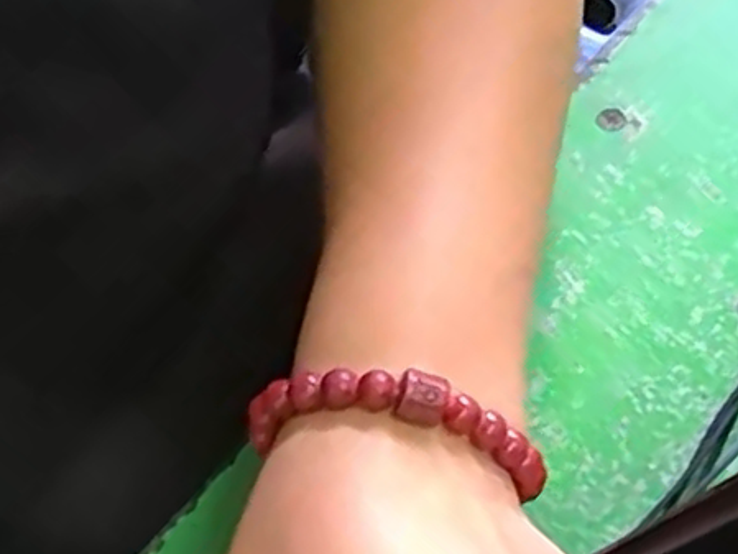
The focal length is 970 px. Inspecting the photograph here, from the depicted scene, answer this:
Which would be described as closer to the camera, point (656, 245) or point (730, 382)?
point (730, 382)

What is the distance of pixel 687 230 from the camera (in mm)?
287

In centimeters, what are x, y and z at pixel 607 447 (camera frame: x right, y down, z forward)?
(6.5, 4.6, 25.5)

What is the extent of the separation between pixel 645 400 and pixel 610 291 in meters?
0.04

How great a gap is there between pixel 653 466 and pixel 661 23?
0.16 m

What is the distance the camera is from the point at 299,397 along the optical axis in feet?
0.65

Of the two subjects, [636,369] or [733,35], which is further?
[733,35]

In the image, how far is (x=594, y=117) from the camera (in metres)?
0.32

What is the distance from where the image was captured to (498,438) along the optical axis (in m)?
0.20

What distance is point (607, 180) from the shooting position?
0.993 feet

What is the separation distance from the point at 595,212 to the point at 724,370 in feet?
0.21

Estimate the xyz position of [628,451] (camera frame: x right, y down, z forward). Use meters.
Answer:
(0.070, 0.047, 0.254)

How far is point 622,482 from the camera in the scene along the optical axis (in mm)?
249

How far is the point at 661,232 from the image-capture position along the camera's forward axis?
28.9 centimetres

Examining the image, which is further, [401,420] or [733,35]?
[733,35]

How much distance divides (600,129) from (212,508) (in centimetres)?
16.9

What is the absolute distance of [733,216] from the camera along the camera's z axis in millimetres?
287

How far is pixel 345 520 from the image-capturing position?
175 mm

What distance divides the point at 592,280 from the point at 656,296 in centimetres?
1.9

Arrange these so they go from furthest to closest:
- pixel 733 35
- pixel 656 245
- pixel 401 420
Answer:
pixel 733 35 > pixel 656 245 > pixel 401 420

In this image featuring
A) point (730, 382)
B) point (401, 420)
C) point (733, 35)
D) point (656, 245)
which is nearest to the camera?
point (401, 420)

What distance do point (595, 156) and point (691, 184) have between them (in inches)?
1.25

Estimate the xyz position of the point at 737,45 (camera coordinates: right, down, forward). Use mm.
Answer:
(126, -79, 326)
